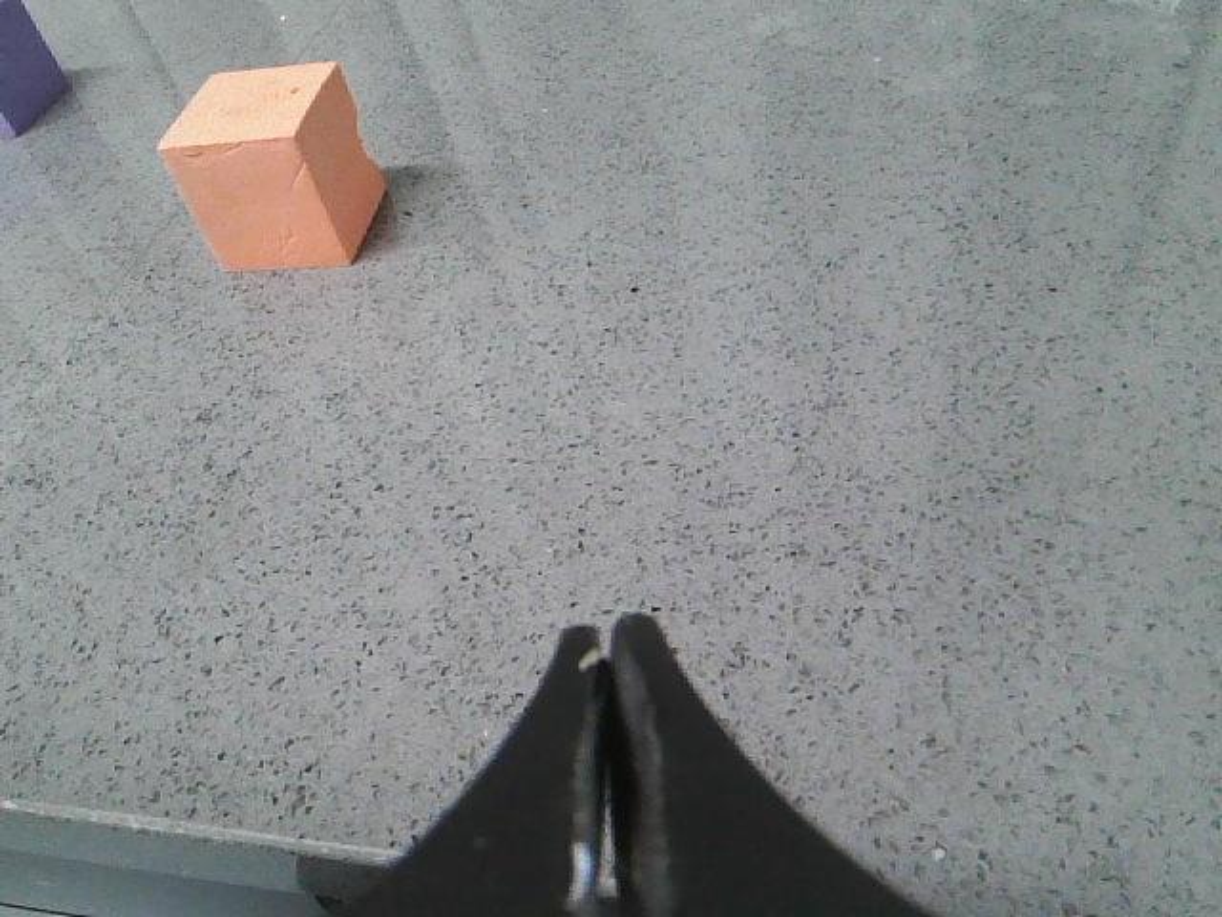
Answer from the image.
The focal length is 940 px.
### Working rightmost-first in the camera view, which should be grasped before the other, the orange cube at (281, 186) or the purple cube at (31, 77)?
the orange cube

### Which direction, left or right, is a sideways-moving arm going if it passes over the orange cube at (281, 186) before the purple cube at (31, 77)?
left

